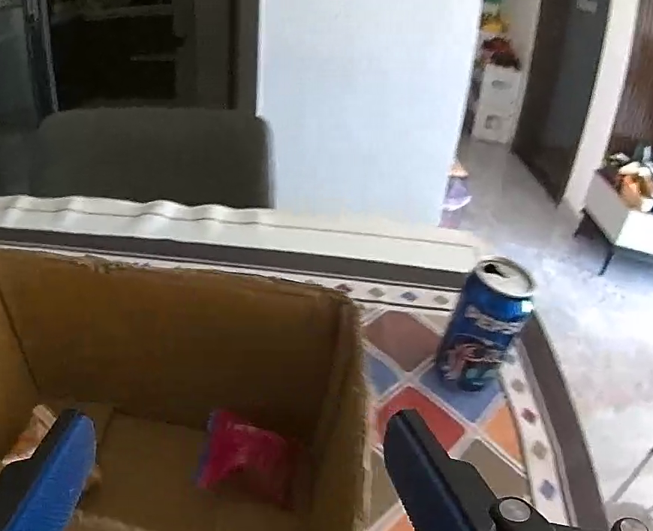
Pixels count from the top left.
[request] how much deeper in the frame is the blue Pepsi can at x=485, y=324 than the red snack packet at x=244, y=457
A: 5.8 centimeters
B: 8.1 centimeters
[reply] B: 8.1 centimeters
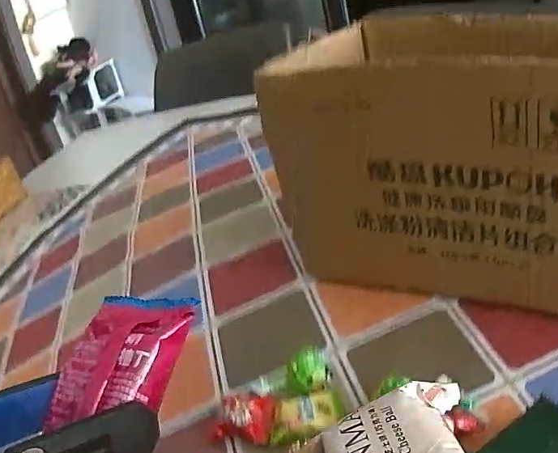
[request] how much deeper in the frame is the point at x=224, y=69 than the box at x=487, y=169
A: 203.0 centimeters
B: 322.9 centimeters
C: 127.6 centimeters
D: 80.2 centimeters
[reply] D: 80.2 centimeters
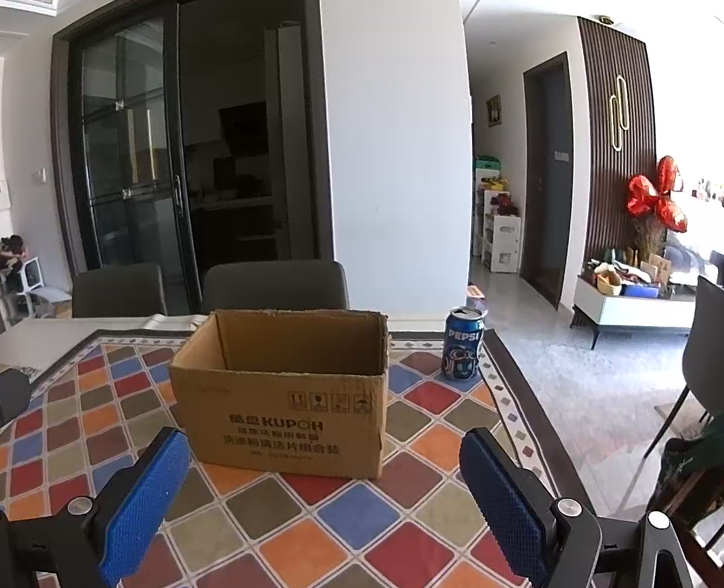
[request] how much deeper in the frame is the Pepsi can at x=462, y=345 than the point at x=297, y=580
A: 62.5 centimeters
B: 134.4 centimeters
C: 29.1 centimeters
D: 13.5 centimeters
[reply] C: 29.1 centimeters
